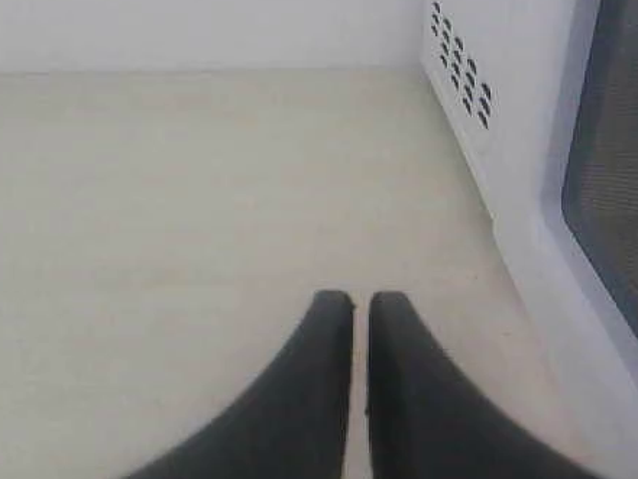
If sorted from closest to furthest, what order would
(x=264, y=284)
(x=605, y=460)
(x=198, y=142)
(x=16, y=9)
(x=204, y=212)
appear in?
(x=605, y=460) → (x=264, y=284) → (x=204, y=212) → (x=198, y=142) → (x=16, y=9)

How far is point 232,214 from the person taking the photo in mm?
474

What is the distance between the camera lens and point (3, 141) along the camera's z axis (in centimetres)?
55.9

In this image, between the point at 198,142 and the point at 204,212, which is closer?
the point at 204,212

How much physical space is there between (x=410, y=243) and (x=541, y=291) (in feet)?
0.337

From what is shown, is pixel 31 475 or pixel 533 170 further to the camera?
pixel 533 170

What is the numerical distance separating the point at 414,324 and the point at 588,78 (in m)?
0.241

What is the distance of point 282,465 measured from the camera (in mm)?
66

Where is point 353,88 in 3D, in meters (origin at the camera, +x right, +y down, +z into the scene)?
(0.031, -0.134, 0.624)

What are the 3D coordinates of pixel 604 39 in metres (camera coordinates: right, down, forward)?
(0.116, -0.081, 0.278)

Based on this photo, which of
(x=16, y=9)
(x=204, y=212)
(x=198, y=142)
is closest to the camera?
(x=204, y=212)

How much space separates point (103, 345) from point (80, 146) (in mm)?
217

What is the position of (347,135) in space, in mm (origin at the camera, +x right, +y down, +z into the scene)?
(23, -82, 555)

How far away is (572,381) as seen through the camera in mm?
333

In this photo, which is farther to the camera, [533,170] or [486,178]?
[486,178]

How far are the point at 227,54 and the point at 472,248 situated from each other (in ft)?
1.054

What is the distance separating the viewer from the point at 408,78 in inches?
25.14

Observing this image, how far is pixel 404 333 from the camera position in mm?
97

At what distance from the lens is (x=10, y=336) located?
39.3 centimetres

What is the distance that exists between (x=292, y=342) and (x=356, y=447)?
0.81 inches

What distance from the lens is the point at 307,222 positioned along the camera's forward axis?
1.526 ft

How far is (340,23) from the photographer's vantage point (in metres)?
0.626

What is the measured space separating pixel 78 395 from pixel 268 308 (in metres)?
0.102
